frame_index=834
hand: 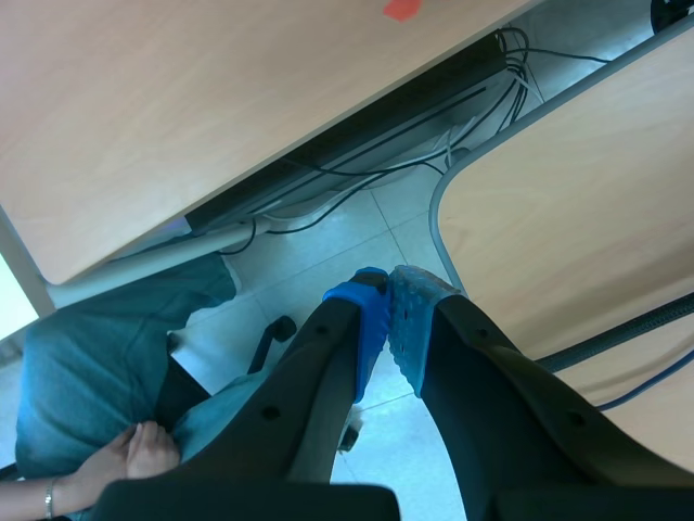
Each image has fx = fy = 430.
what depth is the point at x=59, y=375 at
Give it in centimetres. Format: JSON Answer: {"result_cm": 77.8}
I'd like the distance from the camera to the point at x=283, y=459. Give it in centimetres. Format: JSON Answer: {"result_cm": 6.0}
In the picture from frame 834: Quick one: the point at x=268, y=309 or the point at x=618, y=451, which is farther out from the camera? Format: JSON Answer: {"result": "point at x=268, y=309"}
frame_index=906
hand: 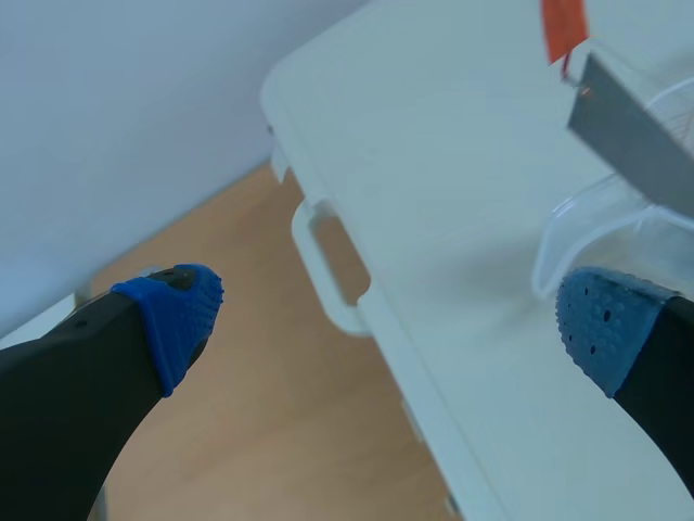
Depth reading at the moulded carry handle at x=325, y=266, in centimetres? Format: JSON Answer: {"result_cm": 35.5}
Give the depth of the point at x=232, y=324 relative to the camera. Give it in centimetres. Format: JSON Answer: {"result_cm": 63.8}
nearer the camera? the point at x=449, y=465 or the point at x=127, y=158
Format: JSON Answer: {"result": "point at x=449, y=465"}
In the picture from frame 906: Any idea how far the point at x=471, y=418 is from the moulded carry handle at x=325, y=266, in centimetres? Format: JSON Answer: {"result_cm": 16.4}
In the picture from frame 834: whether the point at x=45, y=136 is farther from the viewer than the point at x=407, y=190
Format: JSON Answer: {"result": false}
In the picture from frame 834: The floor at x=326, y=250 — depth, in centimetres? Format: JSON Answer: {"result_cm": 115.1}
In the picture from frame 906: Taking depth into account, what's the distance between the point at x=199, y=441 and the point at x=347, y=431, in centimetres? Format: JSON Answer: {"result_cm": 21.2}
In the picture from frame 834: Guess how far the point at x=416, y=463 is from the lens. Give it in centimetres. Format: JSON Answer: {"result_cm": 124.6}
